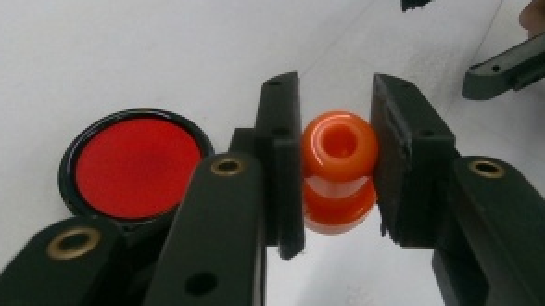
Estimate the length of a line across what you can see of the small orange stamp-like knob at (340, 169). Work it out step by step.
Actual span ~ 3.3 cm
Opposite edges: (340, 112), (340, 232)
Span in the image = 232 - 112 = 120 px
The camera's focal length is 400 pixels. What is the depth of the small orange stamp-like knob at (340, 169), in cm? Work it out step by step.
Depth = focal length * actual span / span in the image = 400 * 3.3 / 120 = 11.0 cm
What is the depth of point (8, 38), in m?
0.230
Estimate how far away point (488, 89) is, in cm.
17.6
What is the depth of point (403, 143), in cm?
8.6
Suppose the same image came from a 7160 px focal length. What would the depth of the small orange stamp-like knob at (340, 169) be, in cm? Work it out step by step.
Depth = focal length * actual span / span in the image = 7160 * 3.3 / 120 = 196.9 cm
